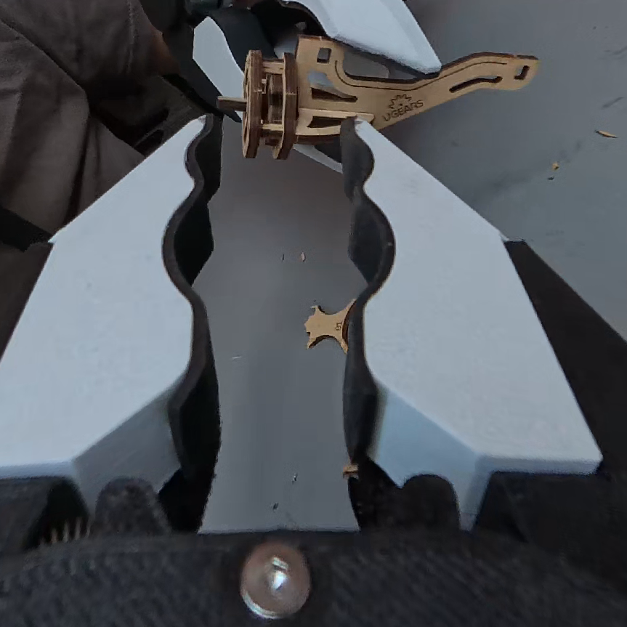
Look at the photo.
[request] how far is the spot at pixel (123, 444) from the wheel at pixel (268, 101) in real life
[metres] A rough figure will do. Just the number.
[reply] 0.10
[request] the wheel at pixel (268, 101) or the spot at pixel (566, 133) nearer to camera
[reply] wheel at pixel (268, 101)
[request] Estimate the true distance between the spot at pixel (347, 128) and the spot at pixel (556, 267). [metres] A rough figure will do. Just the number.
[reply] 0.09
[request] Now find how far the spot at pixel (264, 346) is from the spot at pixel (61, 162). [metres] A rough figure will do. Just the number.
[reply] 0.17
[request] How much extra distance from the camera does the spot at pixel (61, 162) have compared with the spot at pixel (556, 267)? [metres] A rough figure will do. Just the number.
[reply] 0.14
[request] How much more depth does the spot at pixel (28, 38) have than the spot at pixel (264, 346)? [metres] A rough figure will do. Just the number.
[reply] 0.09
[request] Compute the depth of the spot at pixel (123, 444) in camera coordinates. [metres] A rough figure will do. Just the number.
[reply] 0.07
